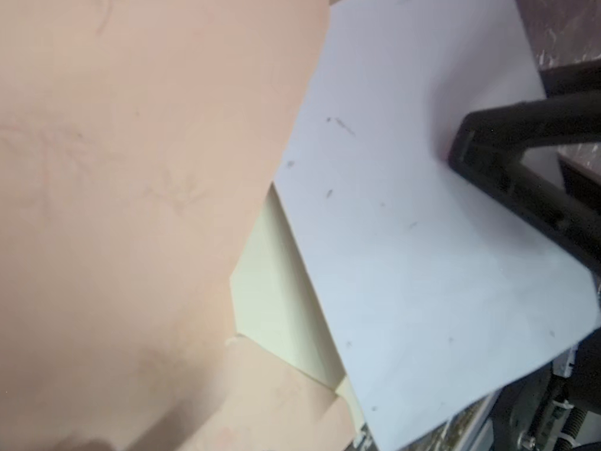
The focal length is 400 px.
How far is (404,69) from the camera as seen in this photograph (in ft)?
0.449

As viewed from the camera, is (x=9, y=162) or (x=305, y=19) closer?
(x=9, y=162)

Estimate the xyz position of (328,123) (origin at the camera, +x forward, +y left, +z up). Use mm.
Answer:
(123, -6, 27)

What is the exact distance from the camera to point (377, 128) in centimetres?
13.1

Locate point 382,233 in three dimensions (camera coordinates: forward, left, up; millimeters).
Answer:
(134, -23, -3)

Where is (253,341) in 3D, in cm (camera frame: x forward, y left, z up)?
(11.5, 1.4, -3.2)

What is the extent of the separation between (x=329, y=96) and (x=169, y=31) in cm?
5.2

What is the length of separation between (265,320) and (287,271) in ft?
0.050

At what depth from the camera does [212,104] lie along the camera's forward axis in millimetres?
95

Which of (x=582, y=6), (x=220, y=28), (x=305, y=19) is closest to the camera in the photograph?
(x=220, y=28)

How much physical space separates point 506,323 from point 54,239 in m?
0.153

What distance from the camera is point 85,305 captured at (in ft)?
0.248

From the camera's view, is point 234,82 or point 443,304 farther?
point 443,304

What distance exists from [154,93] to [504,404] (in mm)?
292

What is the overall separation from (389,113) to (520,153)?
0.034 m

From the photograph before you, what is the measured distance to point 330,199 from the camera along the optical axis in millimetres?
124

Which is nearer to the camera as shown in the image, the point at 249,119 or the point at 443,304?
the point at 249,119

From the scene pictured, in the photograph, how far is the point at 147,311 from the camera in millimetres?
88

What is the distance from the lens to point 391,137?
13.3 cm

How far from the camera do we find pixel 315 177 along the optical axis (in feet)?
0.397

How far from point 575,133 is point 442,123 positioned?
3.2 cm

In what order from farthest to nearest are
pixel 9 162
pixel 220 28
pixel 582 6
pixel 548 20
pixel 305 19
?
pixel 582 6 > pixel 548 20 > pixel 305 19 > pixel 220 28 > pixel 9 162

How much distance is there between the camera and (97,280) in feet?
0.253
